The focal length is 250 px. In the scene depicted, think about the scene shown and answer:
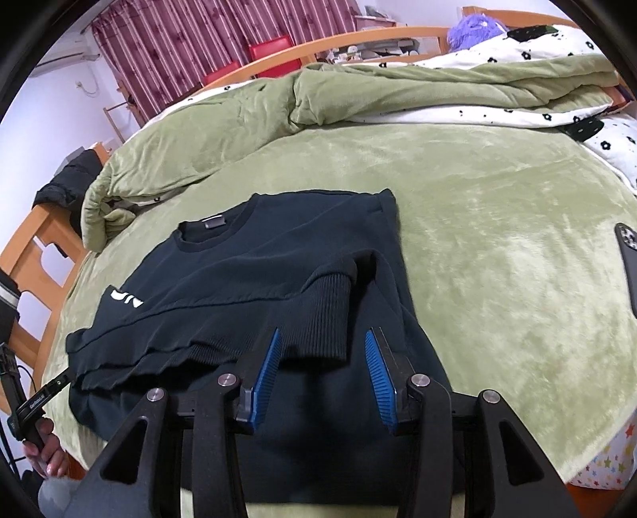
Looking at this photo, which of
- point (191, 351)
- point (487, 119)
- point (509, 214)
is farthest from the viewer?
point (487, 119)

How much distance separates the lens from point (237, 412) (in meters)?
0.066

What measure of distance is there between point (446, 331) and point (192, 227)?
423 millimetres

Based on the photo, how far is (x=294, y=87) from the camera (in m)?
0.520

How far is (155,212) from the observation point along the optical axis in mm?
602

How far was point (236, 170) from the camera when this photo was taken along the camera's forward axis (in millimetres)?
530

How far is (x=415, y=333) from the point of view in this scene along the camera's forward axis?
6.00 inches

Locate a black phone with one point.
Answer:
[629,267]

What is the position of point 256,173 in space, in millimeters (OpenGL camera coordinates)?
(-143, 209, -480)

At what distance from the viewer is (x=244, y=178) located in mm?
486

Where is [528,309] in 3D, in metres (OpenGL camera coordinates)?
(0.174, -0.031, -0.154)

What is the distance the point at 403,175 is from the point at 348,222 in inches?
5.49

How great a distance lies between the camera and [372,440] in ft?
0.397

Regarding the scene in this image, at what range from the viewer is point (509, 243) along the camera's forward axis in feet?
0.645

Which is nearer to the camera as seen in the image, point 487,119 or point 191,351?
point 191,351

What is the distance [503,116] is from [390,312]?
0.528 m

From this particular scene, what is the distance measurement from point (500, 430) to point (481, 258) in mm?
188

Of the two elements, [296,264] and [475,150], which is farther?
[475,150]
